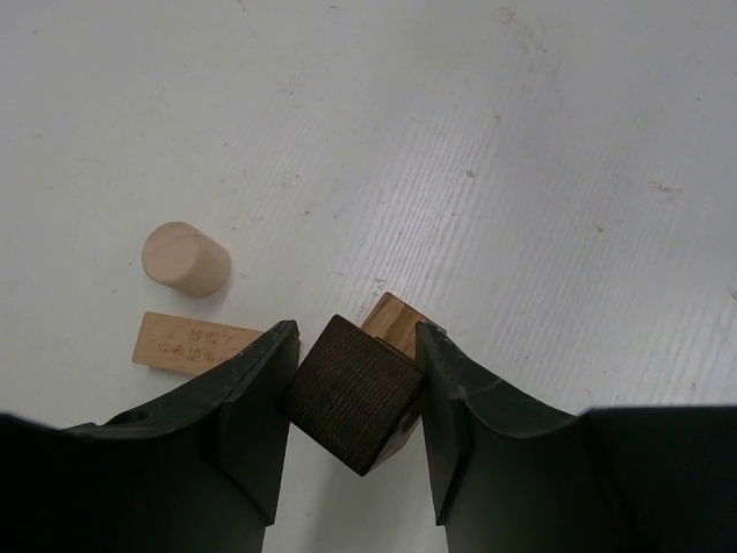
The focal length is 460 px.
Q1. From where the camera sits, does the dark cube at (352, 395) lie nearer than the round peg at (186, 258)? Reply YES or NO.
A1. YES

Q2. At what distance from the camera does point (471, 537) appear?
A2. That's 7.6 centimeters.

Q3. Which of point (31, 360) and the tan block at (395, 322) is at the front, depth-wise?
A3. Closer: the tan block at (395, 322)

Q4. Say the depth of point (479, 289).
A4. Approximately 20.4 centimeters.

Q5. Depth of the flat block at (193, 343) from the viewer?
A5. 20.6 centimeters or so.

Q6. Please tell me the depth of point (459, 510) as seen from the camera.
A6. Depth: 8.1 centimeters.

